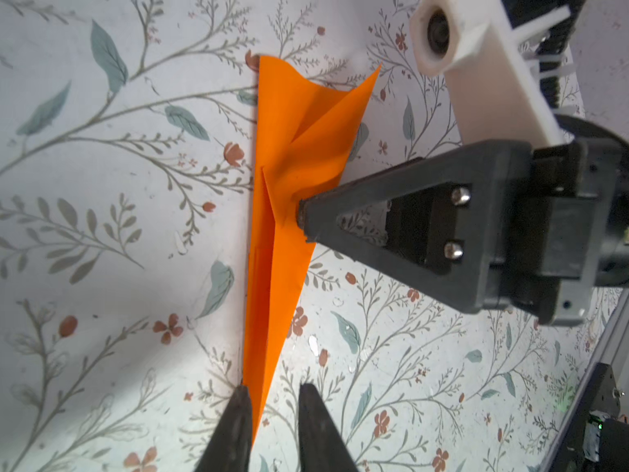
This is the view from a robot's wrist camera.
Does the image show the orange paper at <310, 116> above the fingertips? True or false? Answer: True.
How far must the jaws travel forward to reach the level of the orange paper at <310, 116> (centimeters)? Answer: 12.3 cm along the approach axis.
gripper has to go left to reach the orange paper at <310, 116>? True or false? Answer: False
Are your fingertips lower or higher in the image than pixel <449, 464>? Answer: In the image, the fingertips appear higher than pixel <449, 464>.
